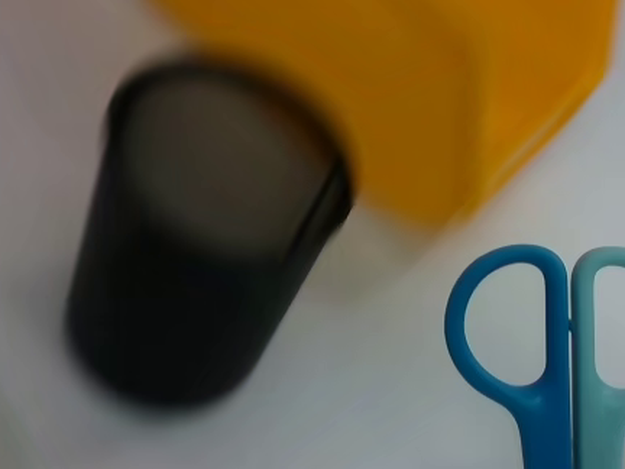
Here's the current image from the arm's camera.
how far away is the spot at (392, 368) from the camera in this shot Roughly 14.7 in
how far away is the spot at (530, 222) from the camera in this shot Roughly 17.7 in
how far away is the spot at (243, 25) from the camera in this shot Roughly 16.4 in
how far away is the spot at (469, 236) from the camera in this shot Roughly 16.9 in
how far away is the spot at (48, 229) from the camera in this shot Roughly 14.0 in
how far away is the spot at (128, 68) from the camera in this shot Roughly 16.3 in
